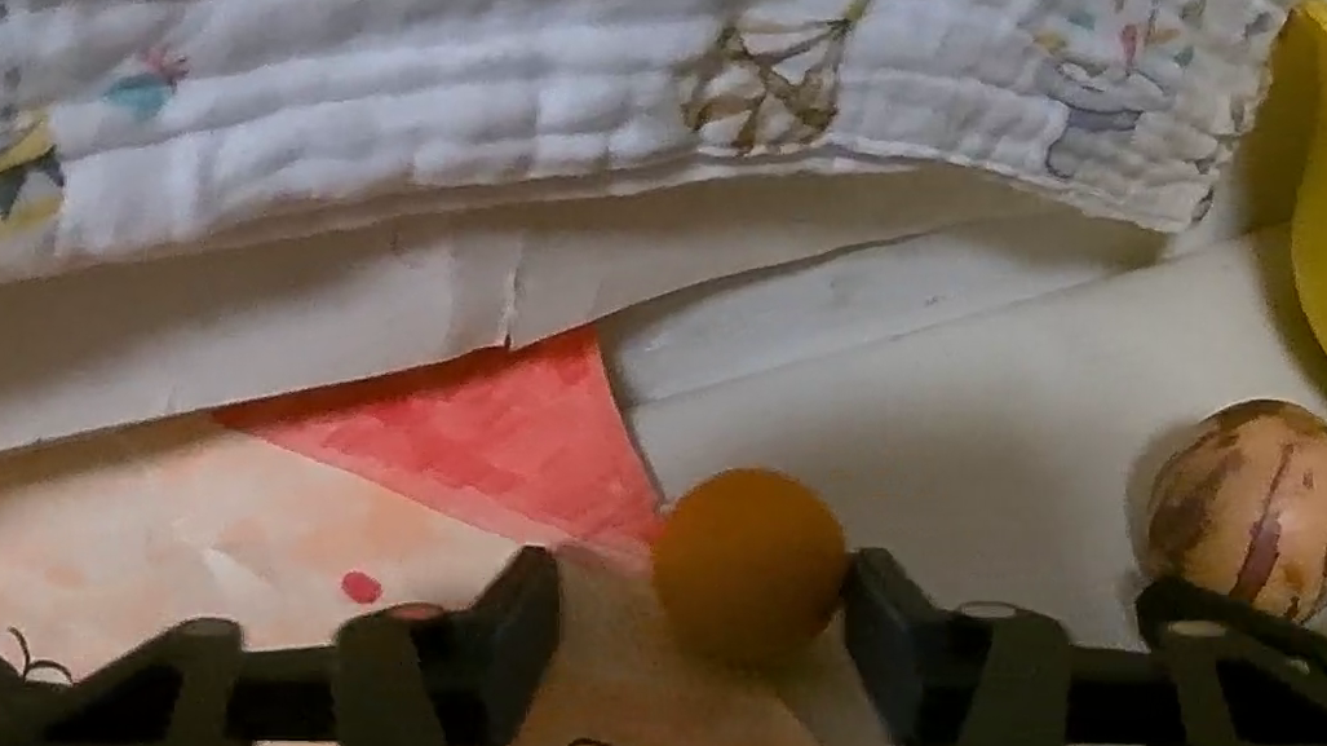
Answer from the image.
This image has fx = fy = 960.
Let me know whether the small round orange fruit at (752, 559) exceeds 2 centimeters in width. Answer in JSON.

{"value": true}

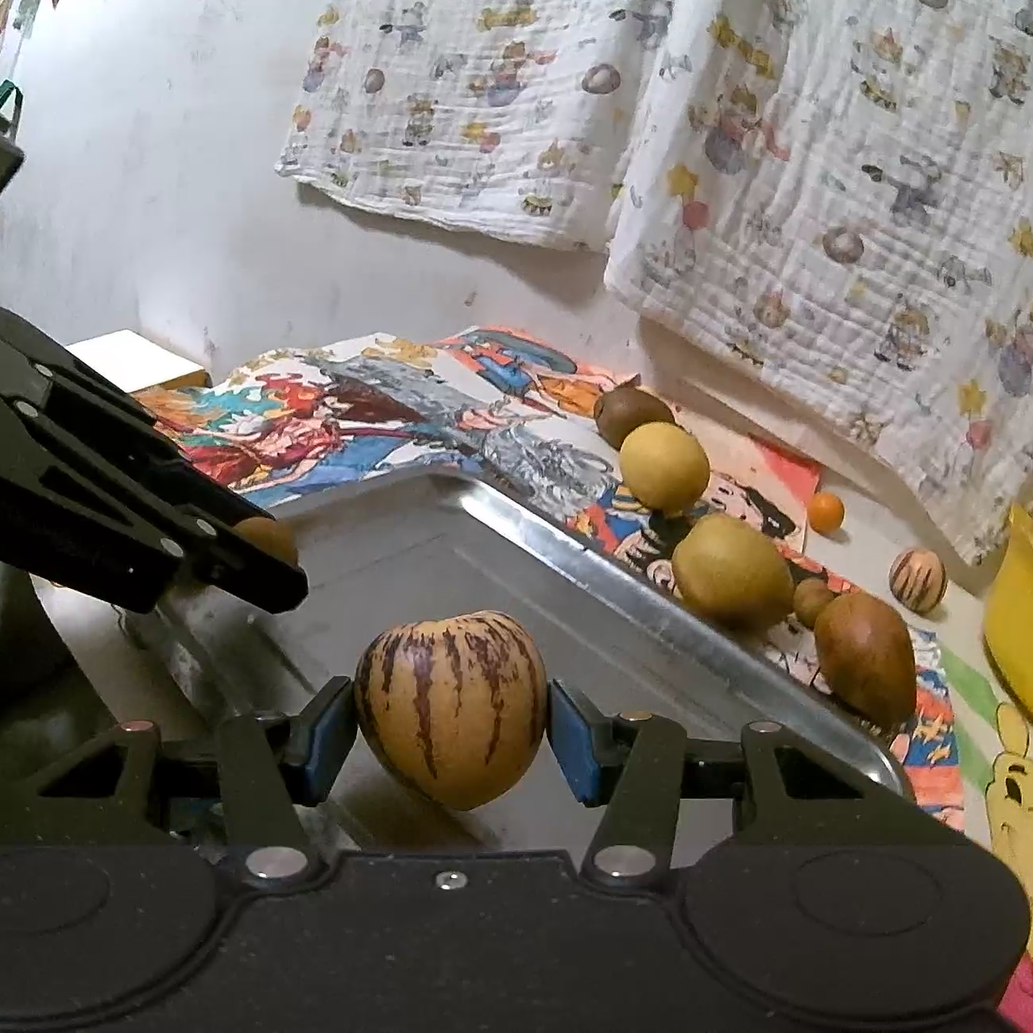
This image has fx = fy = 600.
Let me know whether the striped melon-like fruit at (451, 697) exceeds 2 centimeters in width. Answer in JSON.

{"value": true}

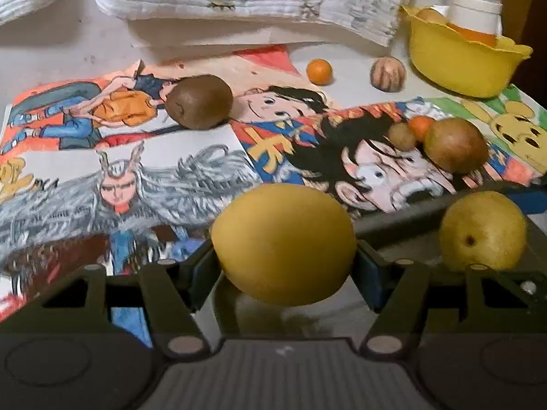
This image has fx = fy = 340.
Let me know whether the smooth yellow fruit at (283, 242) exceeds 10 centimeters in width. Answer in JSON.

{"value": false}

